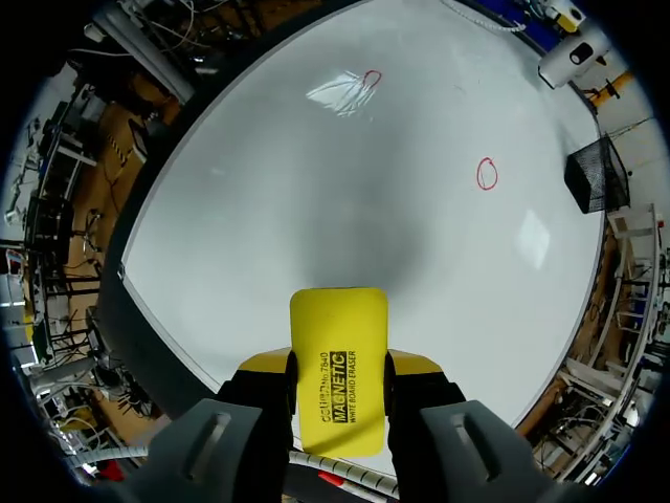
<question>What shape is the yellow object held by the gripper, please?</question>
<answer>Rounded rectangle</answer>
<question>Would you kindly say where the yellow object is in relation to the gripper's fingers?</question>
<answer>The yellow object is held between the gripper's two fingers.</answer>
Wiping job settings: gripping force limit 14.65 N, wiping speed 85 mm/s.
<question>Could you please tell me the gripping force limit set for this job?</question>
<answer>The gripping force limit is 14.65 N.</answer>
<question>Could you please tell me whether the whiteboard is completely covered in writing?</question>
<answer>No, it's mostly blank.</answer>
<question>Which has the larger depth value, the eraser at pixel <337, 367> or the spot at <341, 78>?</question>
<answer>The spot at <341, 78>.</answer>
